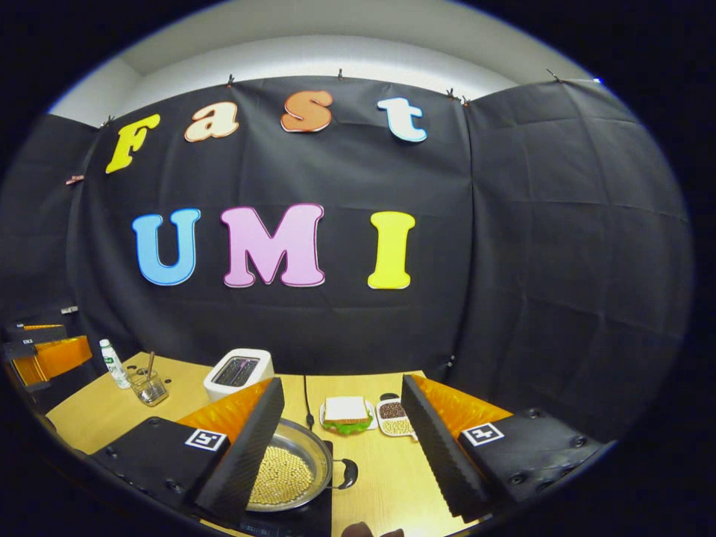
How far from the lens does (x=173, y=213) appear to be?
72.1cm

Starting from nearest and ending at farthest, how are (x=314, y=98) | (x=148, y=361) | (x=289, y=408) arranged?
(x=289, y=408), (x=148, y=361), (x=314, y=98)

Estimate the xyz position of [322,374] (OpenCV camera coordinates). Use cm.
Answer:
(-13.5, 48.1, 87.7)

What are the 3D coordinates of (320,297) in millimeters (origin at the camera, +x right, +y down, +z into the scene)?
(-134, 119, 855)

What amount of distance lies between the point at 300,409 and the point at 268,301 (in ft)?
1.474

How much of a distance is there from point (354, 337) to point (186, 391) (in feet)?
2.144

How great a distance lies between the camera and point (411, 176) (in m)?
0.907

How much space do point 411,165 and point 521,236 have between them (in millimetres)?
551

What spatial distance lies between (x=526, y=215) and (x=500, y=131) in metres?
0.502

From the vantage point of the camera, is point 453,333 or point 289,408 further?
point 453,333

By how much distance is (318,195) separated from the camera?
32.99 inches

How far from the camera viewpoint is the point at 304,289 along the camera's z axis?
0.844 m

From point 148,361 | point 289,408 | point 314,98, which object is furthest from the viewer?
point 314,98

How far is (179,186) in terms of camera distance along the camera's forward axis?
28.24 inches

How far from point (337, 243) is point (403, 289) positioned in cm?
31.5

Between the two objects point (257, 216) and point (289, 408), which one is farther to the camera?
point (257, 216)

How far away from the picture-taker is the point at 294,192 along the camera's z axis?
0.821 metres

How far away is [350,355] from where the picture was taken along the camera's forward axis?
0.889 metres

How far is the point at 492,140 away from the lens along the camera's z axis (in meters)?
0.860

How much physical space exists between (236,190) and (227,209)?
0.090m

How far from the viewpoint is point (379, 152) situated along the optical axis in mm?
877

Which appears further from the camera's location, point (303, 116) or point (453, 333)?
point (453, 333)

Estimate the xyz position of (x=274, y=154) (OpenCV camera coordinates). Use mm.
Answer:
(-309, -504, 797)
